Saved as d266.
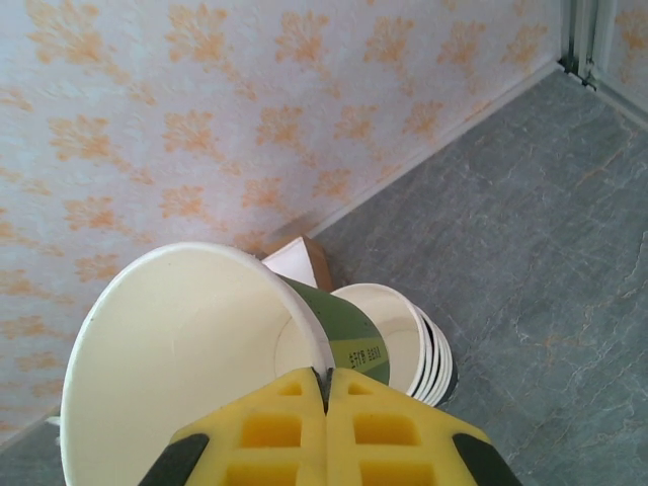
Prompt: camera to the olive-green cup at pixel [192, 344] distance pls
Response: Approx. 15 cm.

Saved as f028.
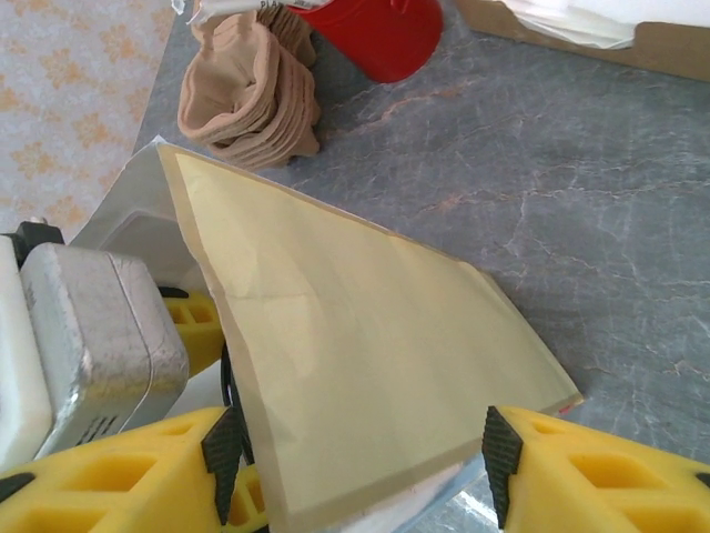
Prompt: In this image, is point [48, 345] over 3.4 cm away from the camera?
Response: Yes.

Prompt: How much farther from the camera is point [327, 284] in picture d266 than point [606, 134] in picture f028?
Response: 19 cm.

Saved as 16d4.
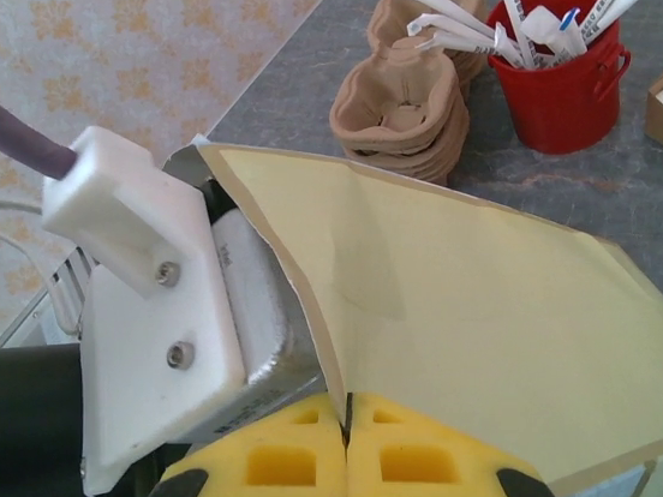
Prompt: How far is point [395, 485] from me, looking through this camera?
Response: Approx. 6 cm.

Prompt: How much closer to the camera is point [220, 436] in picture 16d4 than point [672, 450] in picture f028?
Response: 16 cm.

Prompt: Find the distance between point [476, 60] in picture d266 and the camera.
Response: Approx. 46 cm.

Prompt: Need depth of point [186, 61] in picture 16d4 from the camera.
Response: Approx. 71 cm.

